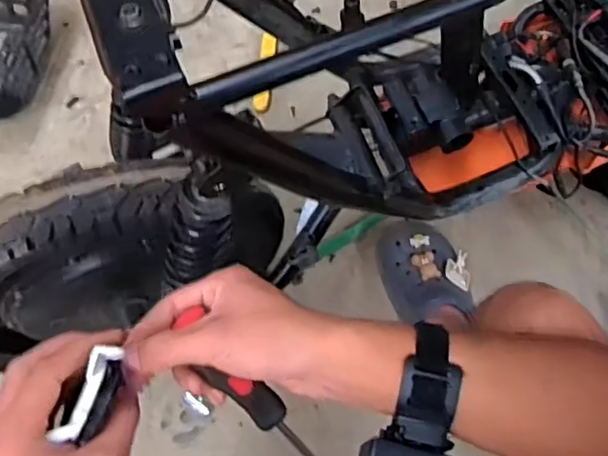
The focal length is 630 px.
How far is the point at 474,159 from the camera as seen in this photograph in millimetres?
751

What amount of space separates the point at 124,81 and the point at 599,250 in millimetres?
808

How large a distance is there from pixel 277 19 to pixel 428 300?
1.435 feet

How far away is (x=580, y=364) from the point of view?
1.215ft

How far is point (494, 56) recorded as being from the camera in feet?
2.324

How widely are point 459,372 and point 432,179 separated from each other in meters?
0.389

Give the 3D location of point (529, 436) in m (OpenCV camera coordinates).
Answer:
(0.138, 0.126, 0.382)

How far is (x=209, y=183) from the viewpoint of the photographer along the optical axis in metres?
0.439

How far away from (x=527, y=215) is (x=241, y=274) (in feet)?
2.156

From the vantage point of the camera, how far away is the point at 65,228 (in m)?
0.580

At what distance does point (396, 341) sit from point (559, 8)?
0.563 metres

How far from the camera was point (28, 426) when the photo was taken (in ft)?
1.218

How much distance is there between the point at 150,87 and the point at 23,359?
0.185 m

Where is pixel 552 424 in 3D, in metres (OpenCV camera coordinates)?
(0.150, 0.117, 0.375)

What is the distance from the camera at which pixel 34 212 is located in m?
0.572

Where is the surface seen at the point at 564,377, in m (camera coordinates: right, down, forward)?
(0.157, 0.089, 0.372)

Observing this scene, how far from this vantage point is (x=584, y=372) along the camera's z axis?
36.9 cm

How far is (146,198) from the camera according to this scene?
59.5 centimetres
